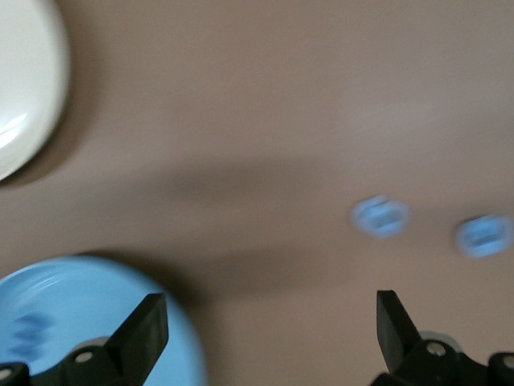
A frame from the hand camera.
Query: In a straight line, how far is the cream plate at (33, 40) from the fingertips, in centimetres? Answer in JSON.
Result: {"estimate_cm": 26.3}
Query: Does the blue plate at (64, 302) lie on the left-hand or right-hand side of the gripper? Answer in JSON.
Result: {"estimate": "left"}
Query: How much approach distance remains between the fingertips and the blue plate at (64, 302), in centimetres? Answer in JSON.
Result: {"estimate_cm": 9.9}
